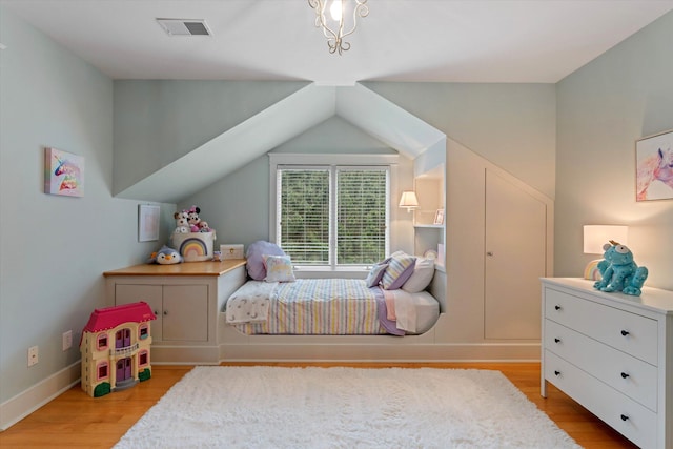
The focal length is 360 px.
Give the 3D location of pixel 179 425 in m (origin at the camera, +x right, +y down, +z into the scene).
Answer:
(-0.91, 1.16, 2.07)

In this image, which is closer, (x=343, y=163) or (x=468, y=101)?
(x=468, y=101)

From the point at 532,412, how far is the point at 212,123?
320cm

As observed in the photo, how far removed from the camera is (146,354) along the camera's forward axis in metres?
2.73

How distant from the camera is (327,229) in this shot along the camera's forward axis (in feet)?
14.1

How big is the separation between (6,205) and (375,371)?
2656mm

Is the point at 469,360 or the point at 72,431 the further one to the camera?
the point at 469,360

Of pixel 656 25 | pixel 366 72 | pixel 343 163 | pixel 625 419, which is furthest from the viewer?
pixel 343 163

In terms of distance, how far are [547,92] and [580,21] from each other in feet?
3.46

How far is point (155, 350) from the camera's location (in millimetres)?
2977

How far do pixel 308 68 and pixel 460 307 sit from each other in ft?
7.74

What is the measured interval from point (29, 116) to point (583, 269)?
4020mm

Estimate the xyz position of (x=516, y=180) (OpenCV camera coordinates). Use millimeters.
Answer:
(1571, -385, 3123)

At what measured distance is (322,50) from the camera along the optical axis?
2.56 meters

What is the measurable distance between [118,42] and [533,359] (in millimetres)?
4045

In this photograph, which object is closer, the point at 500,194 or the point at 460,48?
the point at 460,48

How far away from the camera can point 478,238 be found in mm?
3113

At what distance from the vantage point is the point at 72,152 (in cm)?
261

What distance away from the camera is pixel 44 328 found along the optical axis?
2.35 meters

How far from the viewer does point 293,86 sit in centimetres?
311

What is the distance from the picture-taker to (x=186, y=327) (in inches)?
117

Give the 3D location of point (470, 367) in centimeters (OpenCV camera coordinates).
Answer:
(112, 119, 299)

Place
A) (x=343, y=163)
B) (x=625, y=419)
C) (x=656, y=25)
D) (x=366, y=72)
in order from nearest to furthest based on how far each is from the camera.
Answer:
1. (x=625, y=419)
2. (x=656, y=25)
3. (x=366, y=72)
4. (x=343, y=163)
